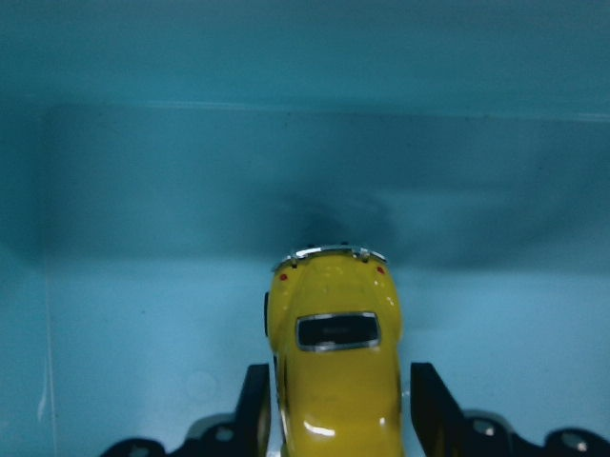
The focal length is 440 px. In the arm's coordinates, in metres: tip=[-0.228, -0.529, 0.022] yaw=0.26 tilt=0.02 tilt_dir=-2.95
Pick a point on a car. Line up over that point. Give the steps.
Car: at (334, 321)
Where the gripper would land: (340, 391)
Error right in the image ≈ -0.003 m
Error up in the image ≈ 0.035 m
Image right, in the arm's axes = (cos(yaw), sin(yaw)) = (cos(0.26), sin(0.26)) = (0.966, 0.257)
Image up, in the arm's axes = (-sin(yaw), cos(yaw)) = (-0.257, 0.966)
Move = error right · image right + error up · image up = -0.003 · (0.966, 0.257) + 0.035 · (-0.257, 0.966) = (-0.012, 0.033) m
Target = tip + move = (-0.228, -0.529) + (-0.012, 0.033) = (-0.240, -0.496) m
Distance to move = √((-0.012)² + 0.033²) = 0.035 m
Lined up already (within 0.02 m)? 0.035 ≥ 0.02, so no
